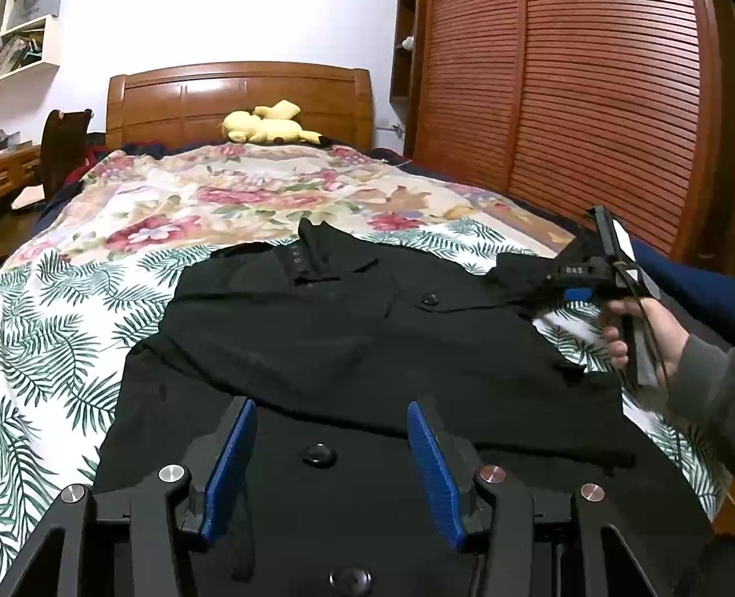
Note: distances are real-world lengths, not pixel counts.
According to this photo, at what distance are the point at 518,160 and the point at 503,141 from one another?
0.101m

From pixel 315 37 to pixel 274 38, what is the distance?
20.9 cm

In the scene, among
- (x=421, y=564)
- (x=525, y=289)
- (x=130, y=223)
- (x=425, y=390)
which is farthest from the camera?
(x=130, y=223)

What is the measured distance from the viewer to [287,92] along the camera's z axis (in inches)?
60.75

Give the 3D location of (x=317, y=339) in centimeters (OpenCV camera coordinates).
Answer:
(-4.4, 3.6, 31.4)

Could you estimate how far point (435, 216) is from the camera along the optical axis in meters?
0.728

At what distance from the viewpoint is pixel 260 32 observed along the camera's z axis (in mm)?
1373

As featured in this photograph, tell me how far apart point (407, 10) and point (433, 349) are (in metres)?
1.977

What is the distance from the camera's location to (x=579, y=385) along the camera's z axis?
0.278m

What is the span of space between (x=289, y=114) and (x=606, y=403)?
1688 millimetres

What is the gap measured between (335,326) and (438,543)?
8.83 inches

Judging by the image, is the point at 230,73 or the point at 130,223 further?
the point at 230,73

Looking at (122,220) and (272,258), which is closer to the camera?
(272,258)

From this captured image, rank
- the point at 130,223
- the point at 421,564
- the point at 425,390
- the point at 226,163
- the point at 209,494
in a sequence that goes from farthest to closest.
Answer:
the point at 226,163
the point at 130,223
the point at 425,390
the point at 421,564
the point at 209,494

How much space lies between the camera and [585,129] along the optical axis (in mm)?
749

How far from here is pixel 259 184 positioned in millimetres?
927

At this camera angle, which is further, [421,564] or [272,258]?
[272,258]

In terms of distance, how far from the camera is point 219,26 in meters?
1.288

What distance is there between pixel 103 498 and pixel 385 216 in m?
0.696

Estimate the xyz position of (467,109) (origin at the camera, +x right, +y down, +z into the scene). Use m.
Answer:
(0.395, -0.716, 1.192)

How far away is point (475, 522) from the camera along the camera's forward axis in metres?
0.064

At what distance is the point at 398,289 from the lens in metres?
0.424

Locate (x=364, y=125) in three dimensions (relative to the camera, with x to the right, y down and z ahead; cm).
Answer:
(0.2, -92.4, 176.0)
